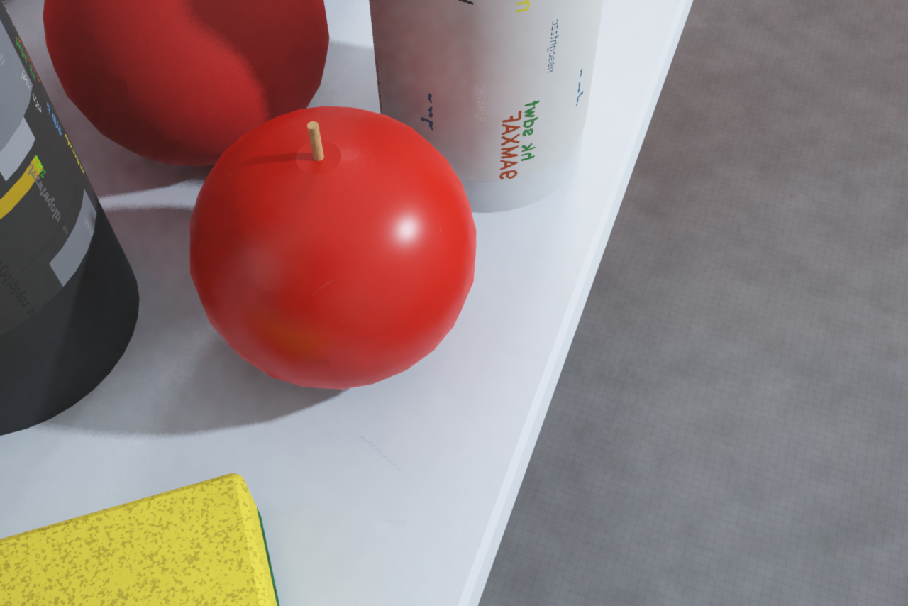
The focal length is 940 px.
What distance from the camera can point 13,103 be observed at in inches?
7.86

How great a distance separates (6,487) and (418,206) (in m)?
0.133

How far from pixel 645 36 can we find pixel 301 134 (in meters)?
0.172

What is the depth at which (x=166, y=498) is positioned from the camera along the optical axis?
0.712 feet

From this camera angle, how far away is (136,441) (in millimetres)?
252

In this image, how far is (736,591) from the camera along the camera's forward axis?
1055 mm

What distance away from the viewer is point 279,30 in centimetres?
26.4

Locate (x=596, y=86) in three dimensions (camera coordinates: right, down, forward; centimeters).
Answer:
(5.0, -7.6, 33.0)

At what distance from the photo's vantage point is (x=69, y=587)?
0.205 m

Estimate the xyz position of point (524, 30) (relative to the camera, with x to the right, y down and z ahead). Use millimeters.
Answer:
(18, -70, 240)

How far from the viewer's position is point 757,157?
1.435 metres

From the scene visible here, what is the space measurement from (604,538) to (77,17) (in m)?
0.950

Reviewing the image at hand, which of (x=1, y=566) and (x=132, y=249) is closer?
(x=1, y=566)

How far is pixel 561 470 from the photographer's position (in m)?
1.142

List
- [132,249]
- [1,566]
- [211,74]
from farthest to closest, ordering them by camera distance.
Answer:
[132,249], [211,74], [1,566]

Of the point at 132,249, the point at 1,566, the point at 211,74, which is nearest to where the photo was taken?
the point at 1,566

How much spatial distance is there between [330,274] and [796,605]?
992mm

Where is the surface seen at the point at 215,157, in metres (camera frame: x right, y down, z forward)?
(-0.072, -0.044, 0.284)

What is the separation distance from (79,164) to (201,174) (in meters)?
0.069

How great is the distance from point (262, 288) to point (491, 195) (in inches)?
3.93

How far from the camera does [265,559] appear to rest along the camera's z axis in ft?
0.725

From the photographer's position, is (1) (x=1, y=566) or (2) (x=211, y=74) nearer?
(1) (x=1, y=566)

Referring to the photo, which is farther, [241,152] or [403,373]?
[403,373]
